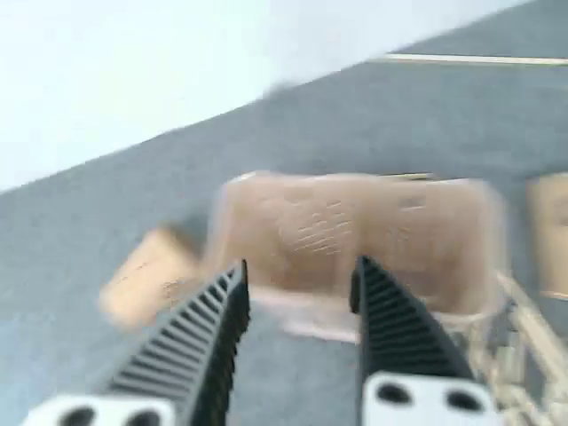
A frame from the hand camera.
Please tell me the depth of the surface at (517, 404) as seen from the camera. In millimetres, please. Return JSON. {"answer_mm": 307}
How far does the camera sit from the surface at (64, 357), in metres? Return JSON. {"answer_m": 0.411}
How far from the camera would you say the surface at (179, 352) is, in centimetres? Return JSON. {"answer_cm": 9.0}
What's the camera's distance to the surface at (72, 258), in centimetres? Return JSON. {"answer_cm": 44.4}
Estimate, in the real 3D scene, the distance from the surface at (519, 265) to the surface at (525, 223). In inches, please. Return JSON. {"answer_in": 1.6}
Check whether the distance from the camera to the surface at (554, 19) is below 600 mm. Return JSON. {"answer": true}
